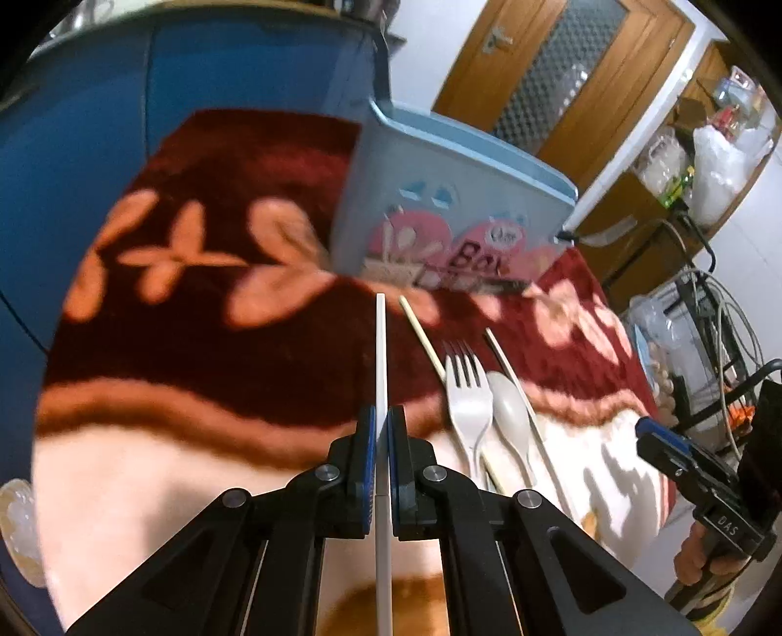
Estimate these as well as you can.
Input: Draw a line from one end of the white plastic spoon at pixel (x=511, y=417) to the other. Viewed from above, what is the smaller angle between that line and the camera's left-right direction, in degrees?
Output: 73 degrees
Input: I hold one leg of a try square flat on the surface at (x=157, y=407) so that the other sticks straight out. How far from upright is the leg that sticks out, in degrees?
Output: 0 degrees
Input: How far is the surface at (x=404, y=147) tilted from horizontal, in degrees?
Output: 88 degrees
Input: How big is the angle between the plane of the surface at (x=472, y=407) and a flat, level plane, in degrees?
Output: 11 degrees
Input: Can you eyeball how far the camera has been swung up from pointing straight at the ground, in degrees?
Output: 41 degrees
